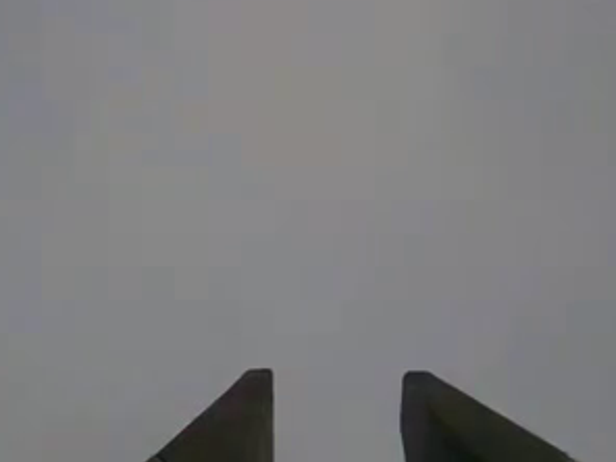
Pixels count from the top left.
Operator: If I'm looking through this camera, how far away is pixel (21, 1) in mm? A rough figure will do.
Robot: 226 mm
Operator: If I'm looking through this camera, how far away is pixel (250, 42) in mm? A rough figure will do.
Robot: 248 mm
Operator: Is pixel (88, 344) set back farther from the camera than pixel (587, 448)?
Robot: no
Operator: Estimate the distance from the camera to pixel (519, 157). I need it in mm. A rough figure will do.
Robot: 273 mm
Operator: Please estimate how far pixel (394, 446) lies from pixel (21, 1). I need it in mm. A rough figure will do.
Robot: 200 mm
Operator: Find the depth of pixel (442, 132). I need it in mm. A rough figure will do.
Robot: 265 mm
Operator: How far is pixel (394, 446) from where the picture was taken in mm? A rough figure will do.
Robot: 240 mm
